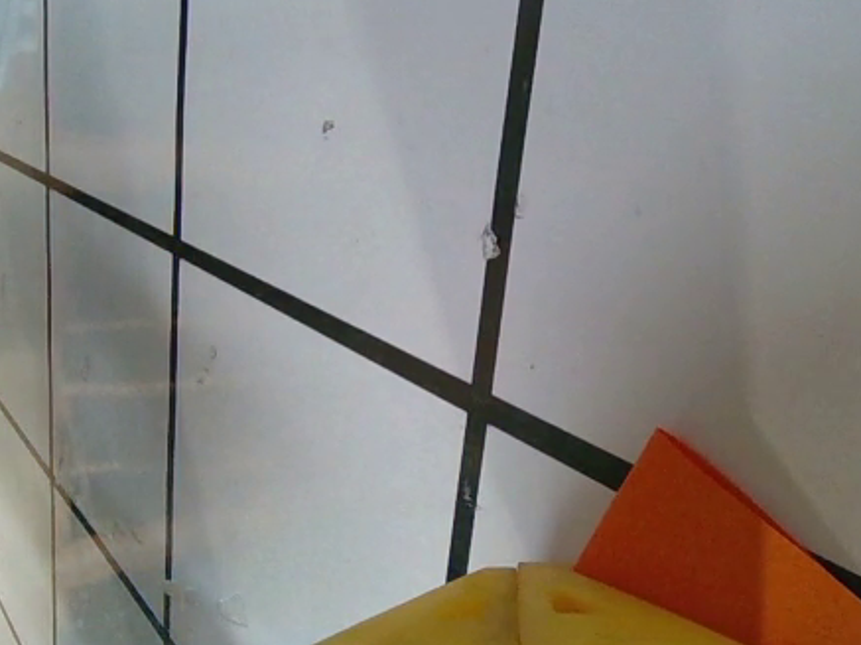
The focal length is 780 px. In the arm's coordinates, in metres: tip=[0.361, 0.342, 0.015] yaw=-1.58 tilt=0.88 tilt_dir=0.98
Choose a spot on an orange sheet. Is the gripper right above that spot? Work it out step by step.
Orange sheet: pixel (682, 541)
Where the gripper would land: (542, 598)
Error right in the image ~ 0.022 m
Error up in the image ~ 0.013 m
Image right, in the arm's axes = (cos(yaw), sin(yaw)) = (cos(-1.58), sin(-1.58)) = (-0.009, -1.000)
Image up, in the arm's axes = (-sin(yaw), cos(yaw)) = (1.000, -0.009)
Move = error right * image right + error up * image up = 0.022 * (-0.009, -1.000) + 0.013 * (1.000, -0.009) = (0.013, -0.022) m
Goal = tip + move = (0.361, 0.342) + (0.013, -0.022) = (0.374, 0.320) m
Distance to move = sqrt(0.013**2 + (-0.022)**2) = 0.026 m
Lined up (within 0.02 m)? 0.026 >= 0.02, so no
